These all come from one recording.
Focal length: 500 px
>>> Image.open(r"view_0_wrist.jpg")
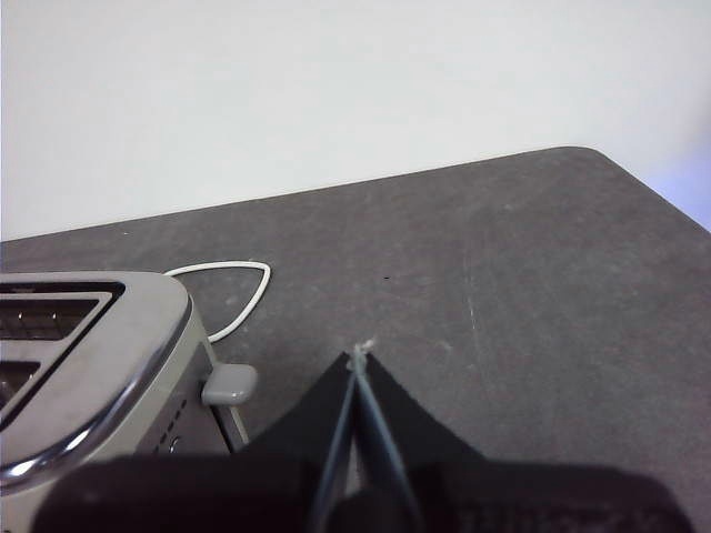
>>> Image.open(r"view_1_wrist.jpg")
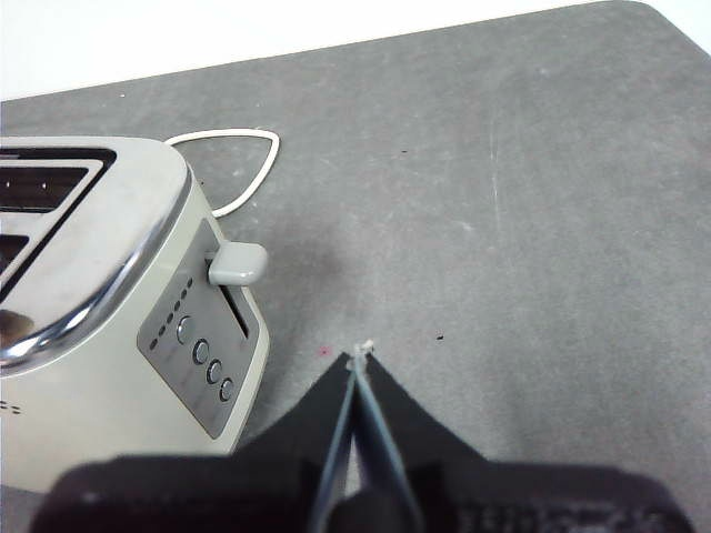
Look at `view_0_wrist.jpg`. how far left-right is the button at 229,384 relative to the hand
My estimate is 0.079 m to the left.

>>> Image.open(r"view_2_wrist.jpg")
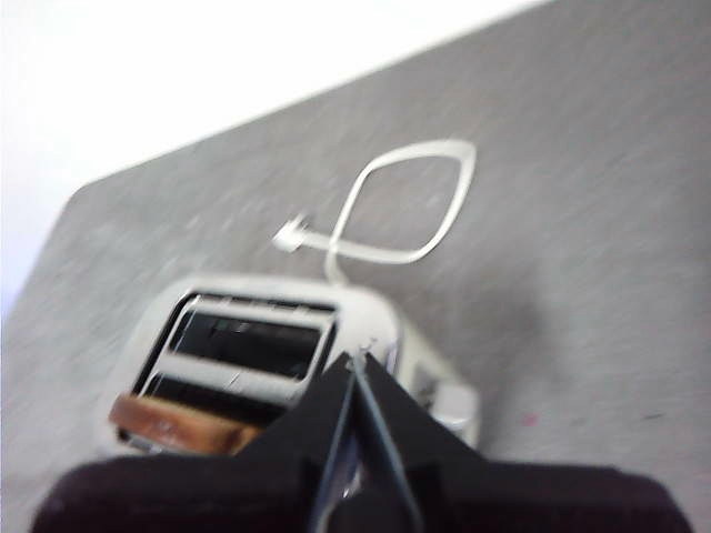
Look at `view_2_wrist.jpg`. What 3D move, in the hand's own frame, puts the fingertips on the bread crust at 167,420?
0.121 m to the left, 0.129 m down and 0.139 m forward, relative to the hand.

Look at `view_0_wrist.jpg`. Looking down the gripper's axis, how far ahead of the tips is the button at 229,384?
0.135 m in the pointing direction.

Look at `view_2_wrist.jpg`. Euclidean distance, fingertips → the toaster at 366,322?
Close to 0.176 m.

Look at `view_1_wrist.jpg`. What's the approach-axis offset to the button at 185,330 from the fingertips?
Around 0.112 m forward.

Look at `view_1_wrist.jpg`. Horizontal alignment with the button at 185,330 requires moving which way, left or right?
left

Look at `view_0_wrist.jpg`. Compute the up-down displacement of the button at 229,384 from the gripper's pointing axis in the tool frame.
Should be 0.100 m down.

